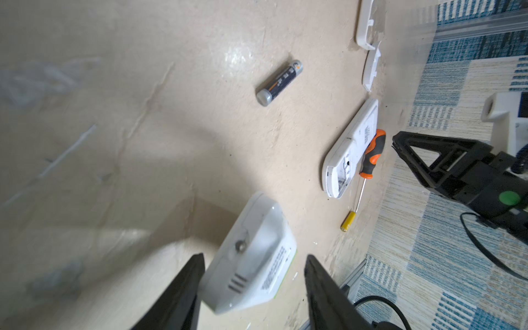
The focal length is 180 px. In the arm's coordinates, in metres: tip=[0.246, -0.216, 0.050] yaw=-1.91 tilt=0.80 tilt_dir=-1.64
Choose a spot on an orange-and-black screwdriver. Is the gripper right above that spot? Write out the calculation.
Orange-and-black screwdriver: pixel (373, 153)
Spot straight below the gripper: (210, 231)
Offset right in the image ≈ 0.292 m
Offset up in the image ≈ 0.002 m
Image right, in the arm's axes = (cos(yaw), sin(yaw)) = (cos(-1.91), sin(-1.91)) = (-0.333, -0.943)
Image up, in the arm's axes = (-sin(yaw), cos(yaw)) = (0.943, -0.333)
Move = offset right · image right + offset up · image up = 0.292 · (-0.333, -0.943) + 0.002 · (0.943, -0.333) = (-0.095, -0.276) m
New position = tip + move = (0.246, -0.216) + (-0.095, -0.276) = (0.151, -0.492) m
Distance to move = √((-0.095)² + (-0.276)²) = 0.292 m
Lined up (within 0.02 m)? 0.292 ≥ 0.02, so no
